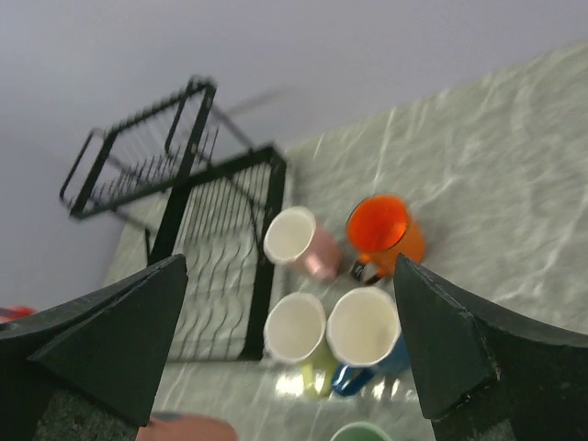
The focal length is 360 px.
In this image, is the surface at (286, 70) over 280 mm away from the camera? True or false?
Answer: True
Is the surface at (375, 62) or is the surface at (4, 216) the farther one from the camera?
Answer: The surface at (4, 216)
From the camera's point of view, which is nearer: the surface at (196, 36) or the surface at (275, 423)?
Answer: The surface at (275, 423)
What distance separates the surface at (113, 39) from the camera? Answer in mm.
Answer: 600 mm
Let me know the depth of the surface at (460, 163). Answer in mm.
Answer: 547 mm
